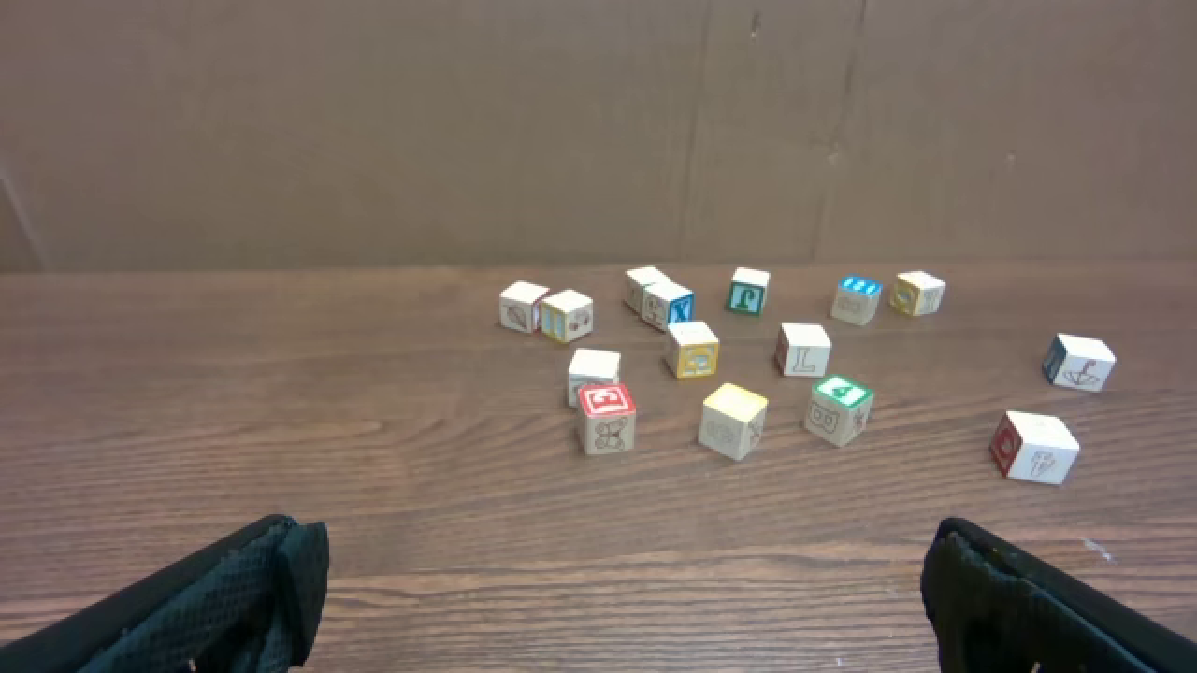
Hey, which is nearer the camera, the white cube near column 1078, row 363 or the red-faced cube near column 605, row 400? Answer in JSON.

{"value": "red-faced cube"}

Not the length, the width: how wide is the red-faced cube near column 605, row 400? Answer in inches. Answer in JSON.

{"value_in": 1.3}

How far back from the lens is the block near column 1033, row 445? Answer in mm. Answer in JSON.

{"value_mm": 350}

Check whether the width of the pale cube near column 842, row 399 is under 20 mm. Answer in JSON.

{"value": false}

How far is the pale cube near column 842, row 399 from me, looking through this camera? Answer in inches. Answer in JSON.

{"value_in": 14.9}

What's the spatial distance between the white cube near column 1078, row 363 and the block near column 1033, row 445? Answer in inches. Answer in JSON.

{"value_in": 5.6}

